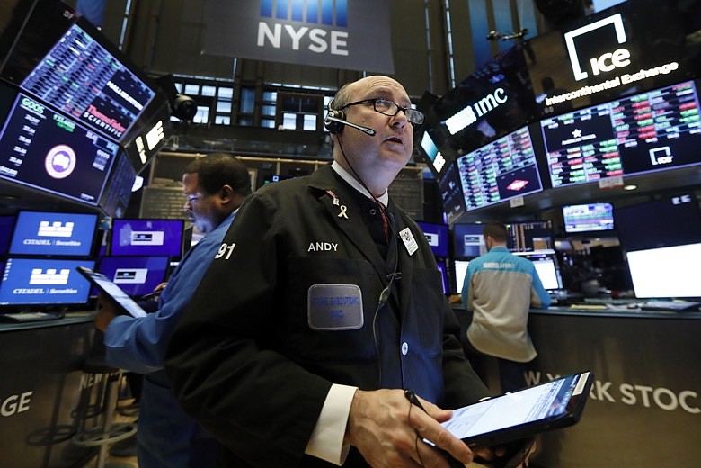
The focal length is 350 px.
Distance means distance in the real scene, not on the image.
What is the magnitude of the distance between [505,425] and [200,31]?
38.0 ft

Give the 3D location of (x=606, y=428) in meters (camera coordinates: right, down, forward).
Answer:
(1.59, 1.21, 2.17)

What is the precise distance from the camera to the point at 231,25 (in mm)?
3240

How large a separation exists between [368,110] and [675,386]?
2.36 meters

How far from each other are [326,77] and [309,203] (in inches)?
421

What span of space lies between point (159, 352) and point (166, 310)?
0.45 feet

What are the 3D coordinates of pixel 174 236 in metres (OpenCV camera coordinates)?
(-1.85, 0.02, 3.68)

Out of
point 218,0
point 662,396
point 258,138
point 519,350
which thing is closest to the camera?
point 662,396

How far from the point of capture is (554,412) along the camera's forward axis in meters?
0.49

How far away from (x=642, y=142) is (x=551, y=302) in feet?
5.13

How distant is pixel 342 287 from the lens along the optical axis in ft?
2.54

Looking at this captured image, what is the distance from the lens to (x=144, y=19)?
9430mm

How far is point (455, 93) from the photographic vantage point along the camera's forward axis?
163 inches

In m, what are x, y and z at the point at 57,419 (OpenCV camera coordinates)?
(-1.81, 1.14, 2.15)

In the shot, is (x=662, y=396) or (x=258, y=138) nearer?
(x=662, y=396)

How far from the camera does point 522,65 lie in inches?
133

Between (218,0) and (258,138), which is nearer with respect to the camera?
(218,0)

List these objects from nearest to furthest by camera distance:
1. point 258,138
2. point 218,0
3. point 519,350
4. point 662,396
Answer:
point 662,396 → point 519,350 → point 218,0 → point 258,138

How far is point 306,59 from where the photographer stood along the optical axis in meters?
3.33

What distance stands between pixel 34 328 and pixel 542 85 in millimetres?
4281

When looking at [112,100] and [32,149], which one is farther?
[112,100]

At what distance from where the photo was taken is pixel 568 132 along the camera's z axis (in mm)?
3340

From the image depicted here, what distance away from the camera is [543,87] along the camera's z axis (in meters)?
3.33
